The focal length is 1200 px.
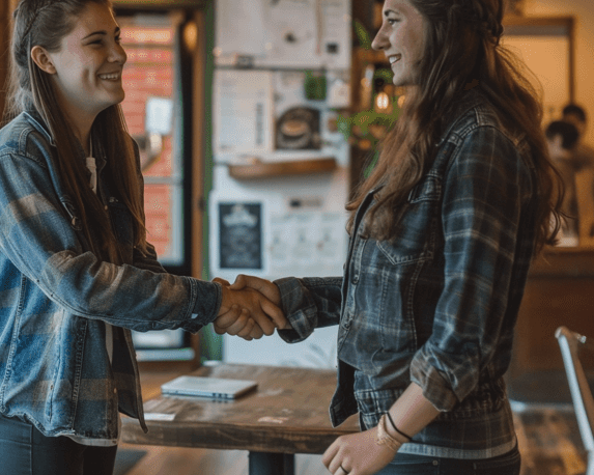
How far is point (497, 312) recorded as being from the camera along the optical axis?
1.73m

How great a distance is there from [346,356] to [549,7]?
27.9 feet

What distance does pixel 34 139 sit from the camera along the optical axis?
2068mm

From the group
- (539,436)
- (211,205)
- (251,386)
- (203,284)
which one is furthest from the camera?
(211,205)

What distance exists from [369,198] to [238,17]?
19.6ft

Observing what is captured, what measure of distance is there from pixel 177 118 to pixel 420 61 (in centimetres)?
626

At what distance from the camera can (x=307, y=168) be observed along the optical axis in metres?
7.66

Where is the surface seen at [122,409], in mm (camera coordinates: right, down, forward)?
(-317, 311, 2190)

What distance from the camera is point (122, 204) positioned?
229cm

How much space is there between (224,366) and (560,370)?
3920 mm

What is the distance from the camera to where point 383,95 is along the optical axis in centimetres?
758

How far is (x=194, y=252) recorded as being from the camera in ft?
26.1

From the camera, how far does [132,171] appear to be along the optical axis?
234 centimetres

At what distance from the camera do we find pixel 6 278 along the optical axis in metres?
2.07

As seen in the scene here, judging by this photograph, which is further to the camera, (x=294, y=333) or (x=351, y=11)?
(x=351, y=11)

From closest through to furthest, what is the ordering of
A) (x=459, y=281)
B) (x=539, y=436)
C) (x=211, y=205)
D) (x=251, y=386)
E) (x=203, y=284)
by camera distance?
(x=459, y=281)
(x=203, y=284)
(x=251, y=386)
(x=539, y=436)
(x=211, y=205)

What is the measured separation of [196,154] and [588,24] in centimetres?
385

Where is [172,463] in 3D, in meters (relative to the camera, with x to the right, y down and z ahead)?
(-0.59, 1.06, 5.69)

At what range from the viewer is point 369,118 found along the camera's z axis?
7243 millimetres

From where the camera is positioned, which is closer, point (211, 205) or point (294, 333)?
point (294, 333)

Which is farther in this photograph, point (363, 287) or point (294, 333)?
point (294, 333)

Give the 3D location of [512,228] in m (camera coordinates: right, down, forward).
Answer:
(0.31, -0.01, 1.74)

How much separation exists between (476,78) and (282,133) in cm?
597
